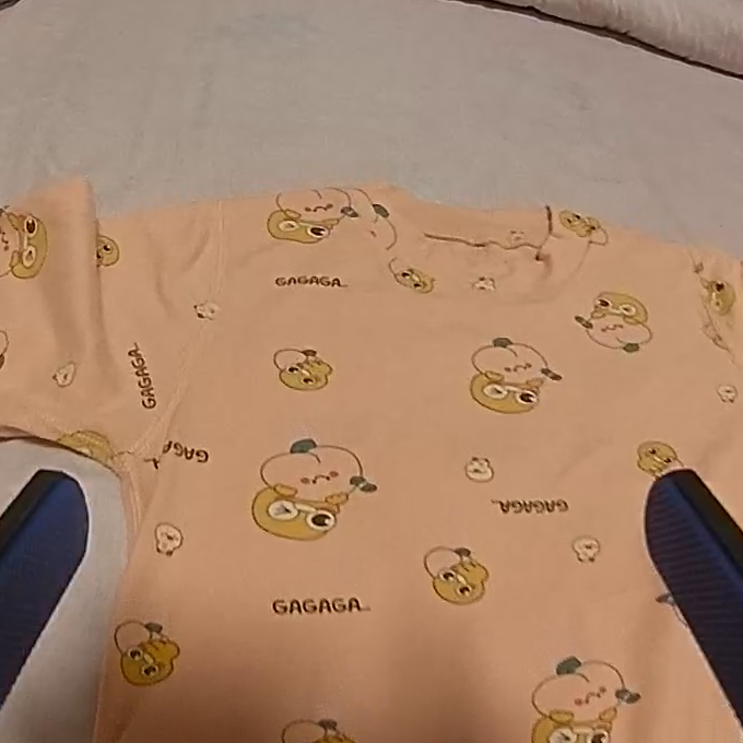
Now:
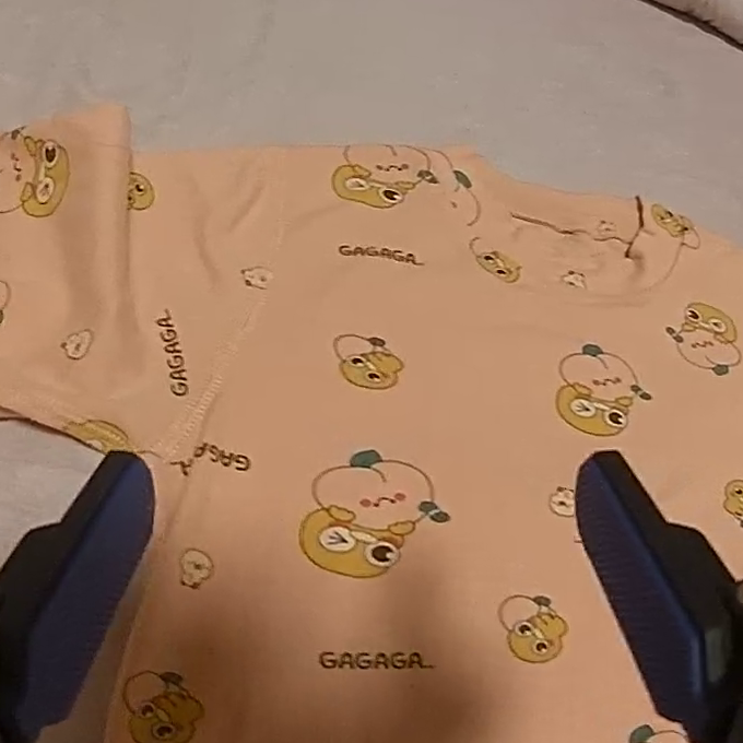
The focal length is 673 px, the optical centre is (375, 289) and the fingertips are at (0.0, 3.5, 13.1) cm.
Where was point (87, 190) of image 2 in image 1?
[63, 253]
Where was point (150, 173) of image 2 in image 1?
[114, 234]
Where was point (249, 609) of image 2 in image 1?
[213, 568]
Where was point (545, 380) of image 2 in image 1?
[459, 371]
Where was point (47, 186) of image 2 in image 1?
[30, 252]
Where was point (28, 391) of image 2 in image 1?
[31, 413]
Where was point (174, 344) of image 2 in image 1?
[142, 369]
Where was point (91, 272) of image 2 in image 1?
[71, 318]
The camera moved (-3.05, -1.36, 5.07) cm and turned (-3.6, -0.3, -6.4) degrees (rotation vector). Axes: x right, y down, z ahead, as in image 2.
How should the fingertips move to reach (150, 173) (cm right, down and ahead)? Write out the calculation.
In image 1: (114, 234)
Lens distortion: too large to triangulate
Estimated depth: about 27.5 cm
Right of the camera: about -9.7 cm
Down from the camera: about -5.0 cm
Offset = (right, down, depth) - fingertips = (-9.7, -5.0, 27.5) - (0.0, 3.5, 13.1) = (-9.7, -8.5, 14.4) cm
Is that point where the fingertips would close? no
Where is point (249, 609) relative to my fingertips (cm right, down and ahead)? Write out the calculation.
In image 1: (213, 568)
Lens distortion: noticeable, but triangulation still works here
With the camera's turn undone = (213, 568) rotated by (3.6, 0.3, 6.4) degrees = (193, 500)
Parallax in y = 500 - 609 = -109 px
Pixels from centre = 500 - 289 = 211 px
Depth = (focal length * move down - pixels from centre * move ahead) / parallax = (673 * (-1.36) - 211 * 5.07) / (-109) = (-915.28 - 1069.77) / (-109) = -1985.05 / (-109) = 18.2 cm
Right of the camera: about -3.8 cm
Down from the camera: about 9.5 cm
Offset = (right, down, depth) - fingertips = (-3.8, 9.5, 18.2) - (0.0, 3.5, 13.1) = (-3.8, 6.0, 5.1) cm
Is that point where the fingertips would close? no
